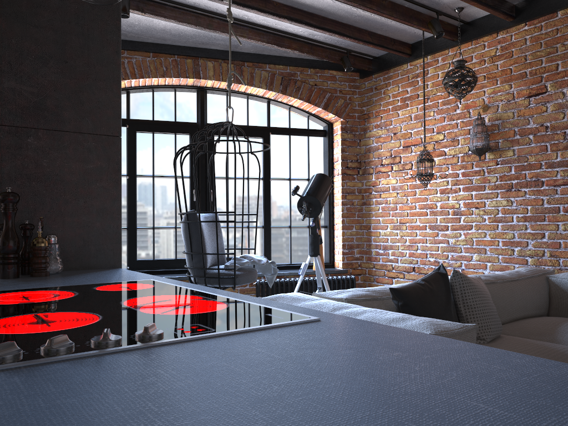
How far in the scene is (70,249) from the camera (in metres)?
1.77

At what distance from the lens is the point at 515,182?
12.9 ft

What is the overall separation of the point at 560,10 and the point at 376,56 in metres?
1.80

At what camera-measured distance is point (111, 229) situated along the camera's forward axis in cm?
185

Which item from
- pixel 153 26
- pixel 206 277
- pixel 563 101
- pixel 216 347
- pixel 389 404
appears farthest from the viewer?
pixel 153 26

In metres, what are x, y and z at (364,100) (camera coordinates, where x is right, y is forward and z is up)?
(0.87, 5.30, 1.25)

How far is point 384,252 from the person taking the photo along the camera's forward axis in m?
5.07

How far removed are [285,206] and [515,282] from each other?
39774 mm

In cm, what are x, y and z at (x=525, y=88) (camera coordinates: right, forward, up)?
(190, 387, 100)

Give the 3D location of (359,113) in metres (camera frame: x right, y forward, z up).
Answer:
(0.82, 5.35, 1.11)

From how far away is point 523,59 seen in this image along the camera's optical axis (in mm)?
3875

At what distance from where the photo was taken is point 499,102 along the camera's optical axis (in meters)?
4.05

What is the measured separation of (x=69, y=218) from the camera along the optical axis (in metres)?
1.77

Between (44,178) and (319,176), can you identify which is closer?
(44,178)

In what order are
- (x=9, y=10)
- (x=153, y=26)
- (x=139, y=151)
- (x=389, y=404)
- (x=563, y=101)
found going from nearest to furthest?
(x=389, y=404)
(x=9, y=10)
(x=563, y=101)
(x=153, y=26)
(x=139, y=151)

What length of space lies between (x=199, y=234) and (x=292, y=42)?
2.23 meters

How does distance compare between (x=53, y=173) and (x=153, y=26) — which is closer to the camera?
(x=53, y=173)

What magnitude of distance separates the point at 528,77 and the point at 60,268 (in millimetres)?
3676

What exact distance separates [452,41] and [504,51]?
50cm

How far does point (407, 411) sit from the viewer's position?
414 mm

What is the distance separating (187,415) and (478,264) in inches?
164

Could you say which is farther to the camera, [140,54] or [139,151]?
[139,151]

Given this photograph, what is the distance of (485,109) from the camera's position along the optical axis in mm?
4129
